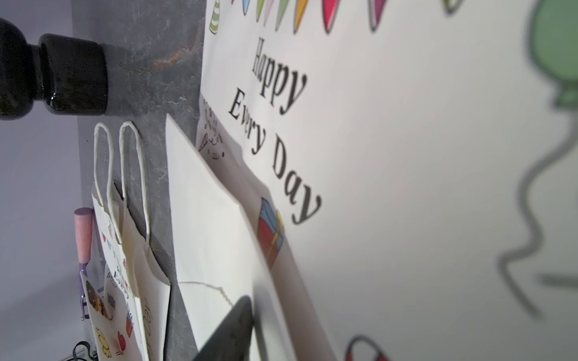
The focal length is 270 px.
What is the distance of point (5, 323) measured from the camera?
0.696 metres

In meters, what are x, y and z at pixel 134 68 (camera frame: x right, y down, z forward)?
(-0.146, -0.101, 0.266)

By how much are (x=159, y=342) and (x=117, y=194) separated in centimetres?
17.6

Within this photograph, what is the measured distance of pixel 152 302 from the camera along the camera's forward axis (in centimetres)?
27.7

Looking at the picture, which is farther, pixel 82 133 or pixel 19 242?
pixel 19 242

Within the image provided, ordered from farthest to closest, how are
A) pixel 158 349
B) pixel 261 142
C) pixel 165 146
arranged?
pixel 158 349, pixel 165 146, pixel 261 142

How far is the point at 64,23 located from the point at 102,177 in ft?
0.983

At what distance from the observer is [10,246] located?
616 mm

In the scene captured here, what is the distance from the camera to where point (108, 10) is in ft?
1.029

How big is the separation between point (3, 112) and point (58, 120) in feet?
0.873

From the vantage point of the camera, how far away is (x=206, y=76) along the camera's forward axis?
16.3cm

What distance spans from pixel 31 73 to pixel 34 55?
0.019 m

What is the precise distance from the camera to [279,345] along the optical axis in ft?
0.311

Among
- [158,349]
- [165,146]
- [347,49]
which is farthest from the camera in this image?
[158,349]

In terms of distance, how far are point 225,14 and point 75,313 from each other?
0.913 m

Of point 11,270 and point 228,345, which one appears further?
point 11,270

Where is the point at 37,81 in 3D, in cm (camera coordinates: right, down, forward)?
(-27.7, -10.5, 32.3)

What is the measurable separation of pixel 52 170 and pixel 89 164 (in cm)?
14.9

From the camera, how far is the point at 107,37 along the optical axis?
0.326 meters

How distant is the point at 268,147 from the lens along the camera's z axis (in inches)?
4.49

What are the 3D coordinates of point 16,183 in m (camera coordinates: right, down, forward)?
(-0.513, 0.003, 0.568)

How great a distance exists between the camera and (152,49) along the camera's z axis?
0.745ft
